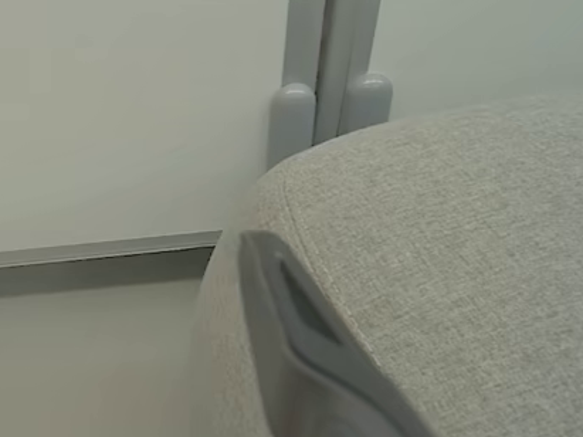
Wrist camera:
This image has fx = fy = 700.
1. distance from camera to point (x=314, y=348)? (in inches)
3.4
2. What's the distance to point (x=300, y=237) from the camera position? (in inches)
13.3
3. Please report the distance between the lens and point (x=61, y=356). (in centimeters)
69.9
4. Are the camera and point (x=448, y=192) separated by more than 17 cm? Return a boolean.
true
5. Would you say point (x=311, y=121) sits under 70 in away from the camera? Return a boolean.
true
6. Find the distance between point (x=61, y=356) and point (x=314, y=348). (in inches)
26.4
